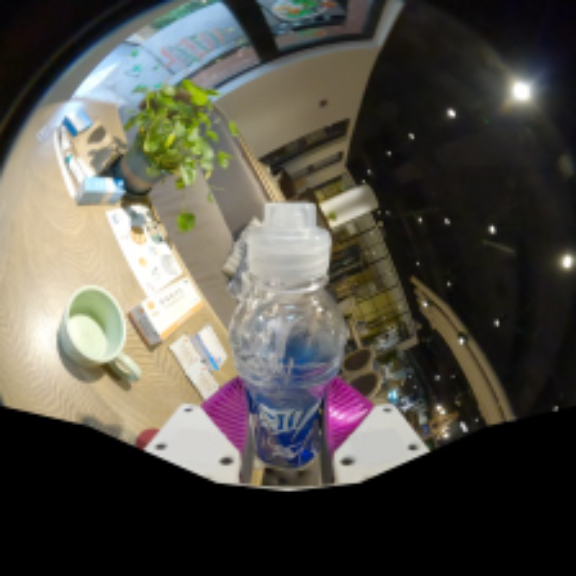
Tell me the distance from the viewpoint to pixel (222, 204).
That's 1.35 m.

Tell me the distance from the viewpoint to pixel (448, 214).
That's 2.81 m.

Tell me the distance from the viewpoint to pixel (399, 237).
That's 5.51 m.

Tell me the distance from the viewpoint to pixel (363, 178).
That's 5.19 m.

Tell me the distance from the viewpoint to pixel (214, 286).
That's 1.02 m.

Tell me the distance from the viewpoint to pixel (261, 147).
That's 2.74 m.

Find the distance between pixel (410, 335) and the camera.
I'd say 6.41 m.

